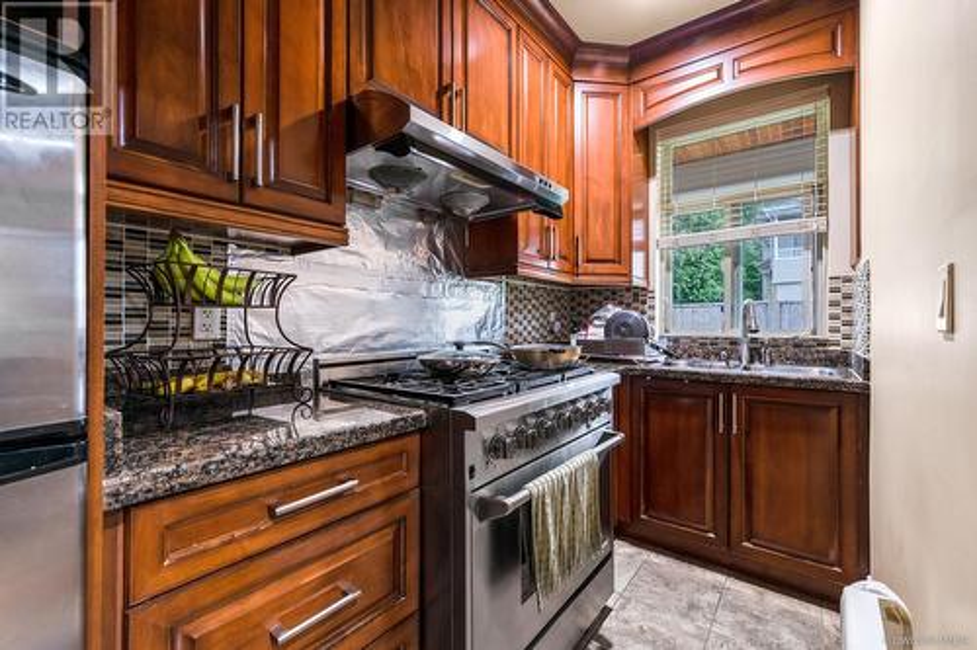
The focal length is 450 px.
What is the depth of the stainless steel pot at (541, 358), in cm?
181.2
